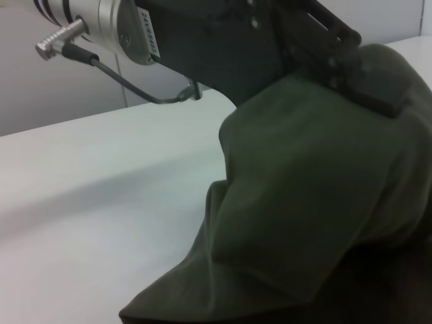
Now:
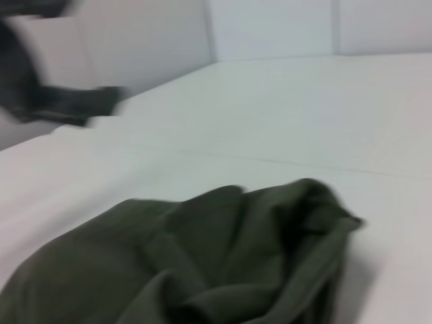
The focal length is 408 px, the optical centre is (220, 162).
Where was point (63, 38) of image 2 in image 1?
out of view
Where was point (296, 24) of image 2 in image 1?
out of view
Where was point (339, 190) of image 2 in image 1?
out of view
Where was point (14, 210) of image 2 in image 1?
[186, 166]
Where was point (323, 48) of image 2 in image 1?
out of view
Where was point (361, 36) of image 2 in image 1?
out of view
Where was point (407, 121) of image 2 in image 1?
out of view
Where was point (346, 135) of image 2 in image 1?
out of view
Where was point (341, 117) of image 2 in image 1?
out of view
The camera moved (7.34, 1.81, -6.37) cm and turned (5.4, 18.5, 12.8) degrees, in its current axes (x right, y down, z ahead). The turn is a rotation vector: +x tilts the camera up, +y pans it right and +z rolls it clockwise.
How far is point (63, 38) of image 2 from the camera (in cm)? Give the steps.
Match in image 1: out of view, so can't triangulate
Depth: about 98.3 cm
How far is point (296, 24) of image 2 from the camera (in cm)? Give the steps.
Match in image 1: out of view, so can't triangulate
Depth: about 109.3 cm
